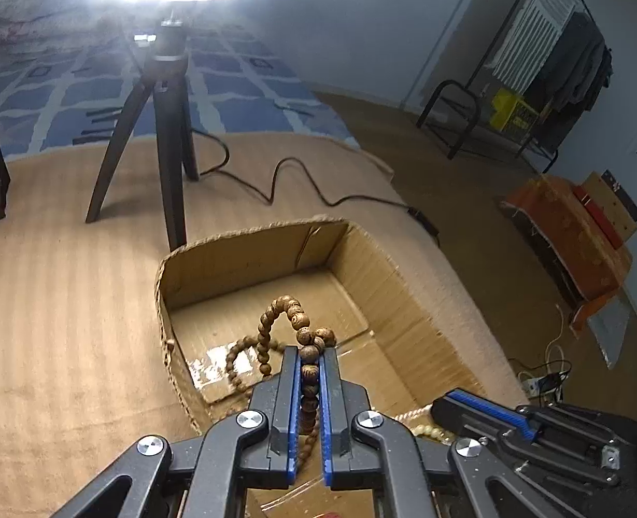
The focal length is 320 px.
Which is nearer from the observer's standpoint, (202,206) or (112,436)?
(112,436)

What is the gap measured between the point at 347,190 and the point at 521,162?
278.1 cm

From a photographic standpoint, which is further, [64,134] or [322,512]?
[64,134]

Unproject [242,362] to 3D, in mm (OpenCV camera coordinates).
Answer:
(-55, 74, 216)

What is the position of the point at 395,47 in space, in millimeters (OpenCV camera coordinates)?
(444, -1207, 1491)

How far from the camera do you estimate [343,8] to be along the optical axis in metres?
1.218

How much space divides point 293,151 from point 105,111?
0.321 metres

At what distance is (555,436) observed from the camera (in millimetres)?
117

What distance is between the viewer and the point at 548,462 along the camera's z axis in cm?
8.4

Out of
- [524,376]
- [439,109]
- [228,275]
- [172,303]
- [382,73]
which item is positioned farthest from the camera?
[439,109]

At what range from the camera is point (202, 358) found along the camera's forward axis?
0.207 m

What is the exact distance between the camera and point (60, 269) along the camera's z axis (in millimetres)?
210

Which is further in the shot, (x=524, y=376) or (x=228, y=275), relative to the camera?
(x=524, y=376)

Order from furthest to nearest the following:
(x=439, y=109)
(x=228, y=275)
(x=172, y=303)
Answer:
(x=439, y=109)
(x=228, y=275)
(x=172, y=303)

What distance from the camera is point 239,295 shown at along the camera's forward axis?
0.253 m

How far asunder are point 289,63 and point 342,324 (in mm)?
1547

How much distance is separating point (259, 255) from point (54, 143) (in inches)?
14.49

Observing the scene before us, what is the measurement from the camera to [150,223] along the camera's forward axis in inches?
10.88

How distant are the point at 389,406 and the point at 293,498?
10.7cm

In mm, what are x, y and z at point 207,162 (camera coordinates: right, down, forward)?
(-134, -118, 359)

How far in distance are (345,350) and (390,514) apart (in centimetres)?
20.8

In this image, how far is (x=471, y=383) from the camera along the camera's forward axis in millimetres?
207

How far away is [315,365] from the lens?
11.6 cm
